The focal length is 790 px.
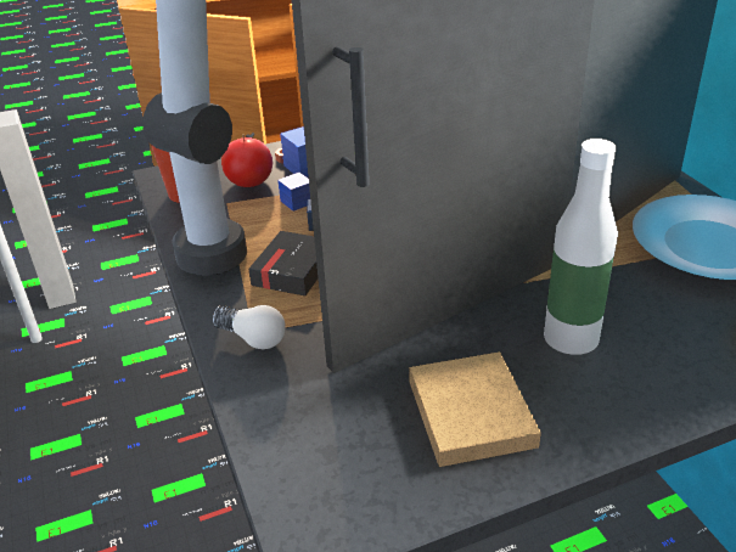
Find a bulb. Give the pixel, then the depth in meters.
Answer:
(252,325), 0.838 meters

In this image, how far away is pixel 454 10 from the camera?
0.688 m

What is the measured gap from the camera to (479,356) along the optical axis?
0.810 metres

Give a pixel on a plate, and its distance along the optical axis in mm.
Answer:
[714,237], 999 mm

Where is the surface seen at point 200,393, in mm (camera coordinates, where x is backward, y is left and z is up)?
(-1987, 417, -292)

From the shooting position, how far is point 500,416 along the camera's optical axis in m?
0.741

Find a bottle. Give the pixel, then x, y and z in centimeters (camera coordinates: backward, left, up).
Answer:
(583, 257), at (-76.6, -21.0, 1.8)

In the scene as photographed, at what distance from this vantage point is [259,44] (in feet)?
7.986

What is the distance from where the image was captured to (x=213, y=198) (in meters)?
0.946

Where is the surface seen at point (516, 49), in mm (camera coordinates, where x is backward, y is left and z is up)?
(-752, -142, 217)

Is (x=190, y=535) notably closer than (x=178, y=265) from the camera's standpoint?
No

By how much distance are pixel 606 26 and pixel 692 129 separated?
0.609 meters

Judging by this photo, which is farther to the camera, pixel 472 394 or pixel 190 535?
pixel 190 535

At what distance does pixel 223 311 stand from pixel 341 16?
0.367 metres

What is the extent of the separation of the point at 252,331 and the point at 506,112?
0.346 metres

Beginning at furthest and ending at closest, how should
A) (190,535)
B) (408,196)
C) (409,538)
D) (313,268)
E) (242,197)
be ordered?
(190,535)
(242,197)
(313,268)
(408,196)
(409,538)

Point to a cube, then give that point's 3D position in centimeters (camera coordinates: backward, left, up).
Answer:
(295, 191), at (-108.5, 9.9, 11.5)

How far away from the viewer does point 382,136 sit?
2.332 ft

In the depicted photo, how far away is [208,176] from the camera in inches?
36.51

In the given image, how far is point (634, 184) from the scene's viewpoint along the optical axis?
1038 millimetres

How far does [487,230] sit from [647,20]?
306 millimetres
